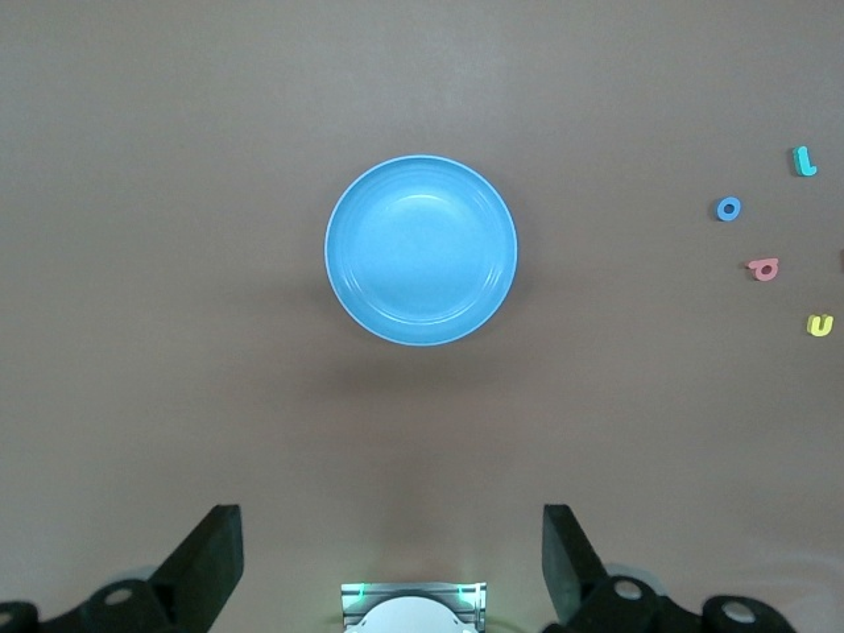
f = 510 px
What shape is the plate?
Round

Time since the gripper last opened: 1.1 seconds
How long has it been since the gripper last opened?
It has been 1.1 seconds since the gripper last opened.

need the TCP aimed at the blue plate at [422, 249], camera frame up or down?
Up, in its own frame.

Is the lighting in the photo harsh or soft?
The lighting is mostly soft, with faint, blurry shadows on the surface.

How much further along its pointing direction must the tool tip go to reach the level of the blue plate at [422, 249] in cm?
39 cm or so.

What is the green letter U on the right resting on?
The U is yellow, and it rests on the plain greyish-brown surface.

